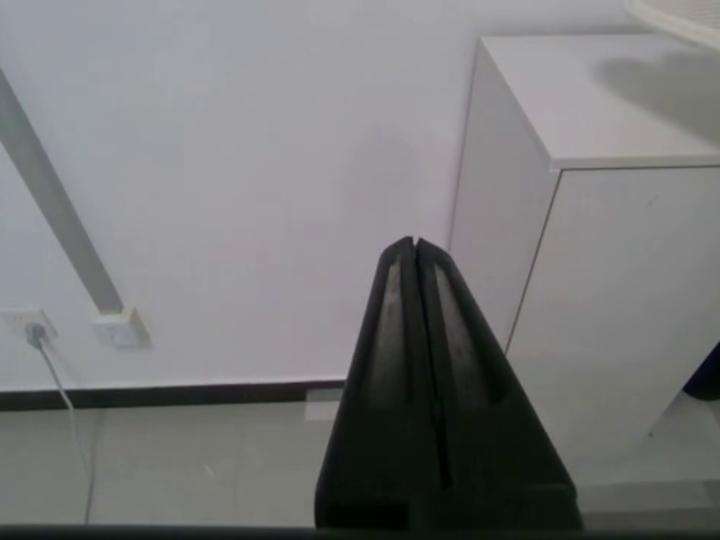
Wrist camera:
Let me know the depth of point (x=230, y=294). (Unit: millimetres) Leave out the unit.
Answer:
789
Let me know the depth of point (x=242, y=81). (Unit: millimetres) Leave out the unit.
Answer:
562
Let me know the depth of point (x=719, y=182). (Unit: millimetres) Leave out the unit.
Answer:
351
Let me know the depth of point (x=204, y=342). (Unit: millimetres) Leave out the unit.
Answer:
869
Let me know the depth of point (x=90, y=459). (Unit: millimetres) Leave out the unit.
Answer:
921
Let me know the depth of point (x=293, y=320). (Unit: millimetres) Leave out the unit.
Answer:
838
